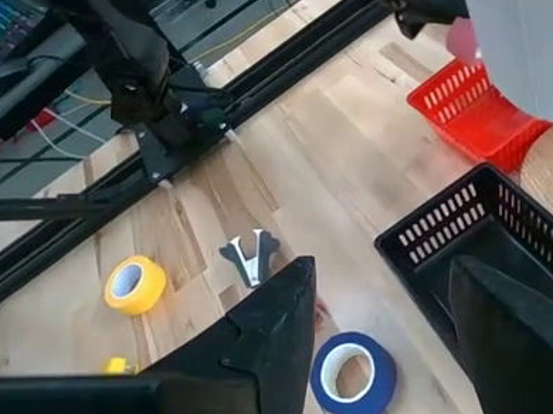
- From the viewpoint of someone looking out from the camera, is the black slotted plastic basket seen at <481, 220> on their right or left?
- Right
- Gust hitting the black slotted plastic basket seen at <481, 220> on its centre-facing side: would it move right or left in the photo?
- Right
